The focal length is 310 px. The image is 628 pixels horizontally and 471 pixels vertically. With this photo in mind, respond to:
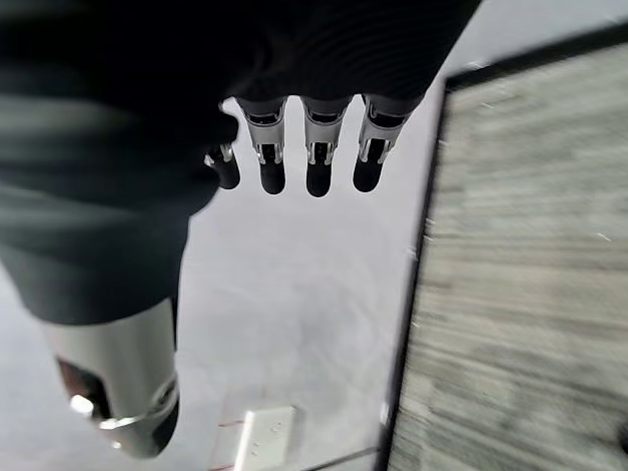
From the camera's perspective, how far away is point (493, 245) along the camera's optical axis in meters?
0.664

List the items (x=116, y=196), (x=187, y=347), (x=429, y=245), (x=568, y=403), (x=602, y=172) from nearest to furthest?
(x=116, y=196) < (x=187, y=347) < (x=568, y=403) < (x=602, y=172) < (x=429, y=245)

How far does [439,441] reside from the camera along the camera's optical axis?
0.602 m

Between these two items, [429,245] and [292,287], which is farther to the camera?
[429,245]

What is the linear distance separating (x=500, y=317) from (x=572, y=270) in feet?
0.462

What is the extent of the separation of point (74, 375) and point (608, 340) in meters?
0.688

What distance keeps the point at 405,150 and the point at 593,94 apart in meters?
0.368

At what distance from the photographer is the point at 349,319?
0.549 metres

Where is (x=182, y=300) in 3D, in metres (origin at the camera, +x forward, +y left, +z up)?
(0.340, 0.146, -0.072)

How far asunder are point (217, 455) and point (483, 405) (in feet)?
1.562

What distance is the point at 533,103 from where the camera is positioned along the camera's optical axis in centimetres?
71.4

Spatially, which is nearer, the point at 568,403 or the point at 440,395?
the point at 568,403

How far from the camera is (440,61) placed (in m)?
0.088

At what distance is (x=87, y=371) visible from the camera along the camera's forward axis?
0.194 feet

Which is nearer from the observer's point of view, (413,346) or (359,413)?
(359,413)

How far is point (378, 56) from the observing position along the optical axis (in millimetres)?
78

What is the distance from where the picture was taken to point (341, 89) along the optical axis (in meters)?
0.089

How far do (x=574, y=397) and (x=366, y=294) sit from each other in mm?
359

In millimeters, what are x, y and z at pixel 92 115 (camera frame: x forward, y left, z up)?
(47, 33, 18)

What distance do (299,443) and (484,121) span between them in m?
0.783

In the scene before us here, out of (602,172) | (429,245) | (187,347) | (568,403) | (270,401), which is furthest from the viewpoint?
(429,245)

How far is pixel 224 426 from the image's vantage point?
0.381 meters

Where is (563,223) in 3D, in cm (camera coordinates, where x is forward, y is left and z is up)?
(59.9, -45.4, 2.0)
